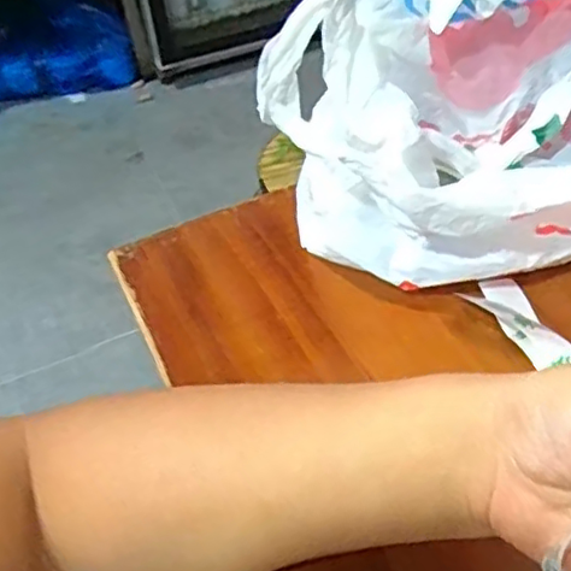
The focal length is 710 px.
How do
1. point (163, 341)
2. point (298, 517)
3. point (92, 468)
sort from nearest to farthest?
1. point (298, 517)
2. point (92, 468)
3. point (163, 341)

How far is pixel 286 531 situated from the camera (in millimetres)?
277

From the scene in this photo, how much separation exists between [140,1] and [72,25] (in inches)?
6.51

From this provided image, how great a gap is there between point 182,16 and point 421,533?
72.28 inches

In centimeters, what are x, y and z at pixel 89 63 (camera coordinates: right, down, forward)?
(-46.0, -52.2, 182.5)

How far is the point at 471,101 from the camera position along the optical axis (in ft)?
1.391

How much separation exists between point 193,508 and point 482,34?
30.6 centimetres

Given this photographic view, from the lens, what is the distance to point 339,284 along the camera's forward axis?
17.15 inches

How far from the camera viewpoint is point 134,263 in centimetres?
45.5

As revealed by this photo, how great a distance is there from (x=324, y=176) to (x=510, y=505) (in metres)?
0.247

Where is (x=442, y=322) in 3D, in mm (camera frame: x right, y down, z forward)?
(93, 23, 411)

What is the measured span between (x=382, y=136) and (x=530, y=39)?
0.480ft

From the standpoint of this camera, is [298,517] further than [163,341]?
No

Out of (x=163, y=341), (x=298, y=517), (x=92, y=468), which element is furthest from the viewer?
(x=163, y=341)

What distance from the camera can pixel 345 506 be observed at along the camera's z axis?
262mm

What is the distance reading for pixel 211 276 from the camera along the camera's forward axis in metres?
0.443

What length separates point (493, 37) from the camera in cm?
42.0

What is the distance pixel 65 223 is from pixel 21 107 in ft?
1.271

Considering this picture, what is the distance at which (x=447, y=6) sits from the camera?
37.4cm

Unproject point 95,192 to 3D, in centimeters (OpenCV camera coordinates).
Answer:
(-39.7, -19.0, 159.0)

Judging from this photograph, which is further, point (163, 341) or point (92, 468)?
point (163, 341)

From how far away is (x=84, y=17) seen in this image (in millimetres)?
1761

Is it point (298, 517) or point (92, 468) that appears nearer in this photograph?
point (298, 517)
